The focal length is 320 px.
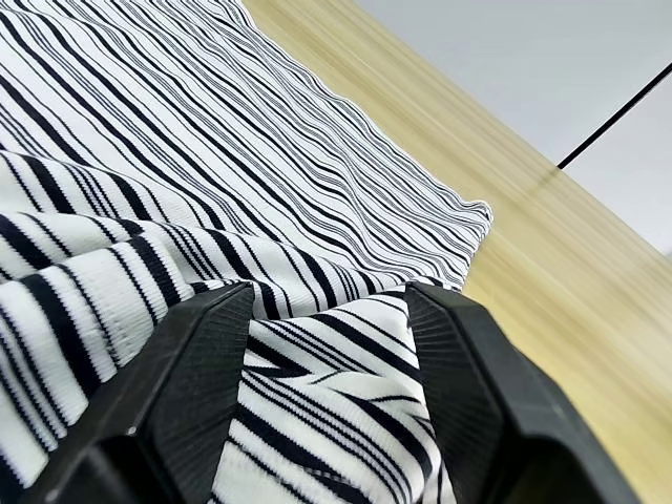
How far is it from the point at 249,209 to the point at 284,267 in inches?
1.58

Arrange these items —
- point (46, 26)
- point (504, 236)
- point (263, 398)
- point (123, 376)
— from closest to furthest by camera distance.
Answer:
1. point (123, 376)
2. point (263, 398)
3. point (46, 26)
4. point (504, 236)

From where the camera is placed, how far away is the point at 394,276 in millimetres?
153

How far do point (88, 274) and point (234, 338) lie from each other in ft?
0.121

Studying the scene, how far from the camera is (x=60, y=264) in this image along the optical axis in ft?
0.239

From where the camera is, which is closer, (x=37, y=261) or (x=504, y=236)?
(x=37, y=261)

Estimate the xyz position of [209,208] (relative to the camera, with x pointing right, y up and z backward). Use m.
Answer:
(-0.049, 0.024, -0.125)

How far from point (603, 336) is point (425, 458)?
21.6 centimetres

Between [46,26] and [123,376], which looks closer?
[123,376]

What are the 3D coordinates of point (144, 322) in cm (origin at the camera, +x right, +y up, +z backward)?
(-4.6, -1.3, -7.8)

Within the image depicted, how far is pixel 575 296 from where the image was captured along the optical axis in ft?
0.817

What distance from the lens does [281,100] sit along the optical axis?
22.7cm

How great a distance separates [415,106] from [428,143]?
98 millimetres

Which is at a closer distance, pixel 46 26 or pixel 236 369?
pixel 236 369

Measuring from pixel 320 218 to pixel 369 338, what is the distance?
0.075 meters

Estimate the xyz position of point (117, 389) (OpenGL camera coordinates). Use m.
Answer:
(-0.041, -0.023, -0.061)

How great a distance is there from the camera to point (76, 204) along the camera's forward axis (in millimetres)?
92

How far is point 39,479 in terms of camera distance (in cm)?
5.7

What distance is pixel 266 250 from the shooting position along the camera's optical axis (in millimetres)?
114

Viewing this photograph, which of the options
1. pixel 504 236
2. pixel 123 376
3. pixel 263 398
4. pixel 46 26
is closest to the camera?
pixel 123 376

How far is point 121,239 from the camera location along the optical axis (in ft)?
0.284

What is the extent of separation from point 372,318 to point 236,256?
0.171ft

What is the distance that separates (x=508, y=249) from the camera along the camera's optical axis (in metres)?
0.247
